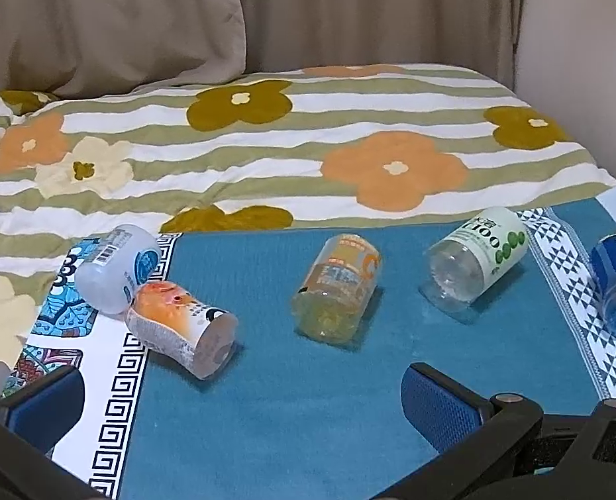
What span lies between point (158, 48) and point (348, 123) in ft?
2.255

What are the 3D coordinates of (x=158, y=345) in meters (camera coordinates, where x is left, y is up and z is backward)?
(0.120, -0.078, -0.383)

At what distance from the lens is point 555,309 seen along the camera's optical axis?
0.439m

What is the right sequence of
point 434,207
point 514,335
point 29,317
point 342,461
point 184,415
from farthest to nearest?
point 434,207, point 29,317, point 514,335, point 184,415, point 342,461

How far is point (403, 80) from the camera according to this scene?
49.74 inches

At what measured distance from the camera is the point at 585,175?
2.843 feet

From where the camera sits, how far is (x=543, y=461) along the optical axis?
0.091m

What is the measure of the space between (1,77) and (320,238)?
143.0 cm

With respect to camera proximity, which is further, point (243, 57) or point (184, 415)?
point (243, 57)

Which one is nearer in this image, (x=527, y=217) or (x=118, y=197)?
(x=527, y=217)

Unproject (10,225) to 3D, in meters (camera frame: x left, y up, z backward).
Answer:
(0.615, 0.053, -0.897)

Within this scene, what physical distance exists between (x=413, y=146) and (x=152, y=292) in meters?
0.779

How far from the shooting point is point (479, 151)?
3.337 ft

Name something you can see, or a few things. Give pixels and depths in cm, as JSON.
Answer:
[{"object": "flowered bed", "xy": [319, 142], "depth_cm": 105.8}, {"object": "white-blue cup", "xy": [118, 267], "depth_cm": 43.0}]

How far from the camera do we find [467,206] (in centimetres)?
86.9

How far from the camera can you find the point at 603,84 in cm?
104.9

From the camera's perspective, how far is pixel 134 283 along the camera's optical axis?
440 mm

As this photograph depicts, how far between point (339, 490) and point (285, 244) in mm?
276
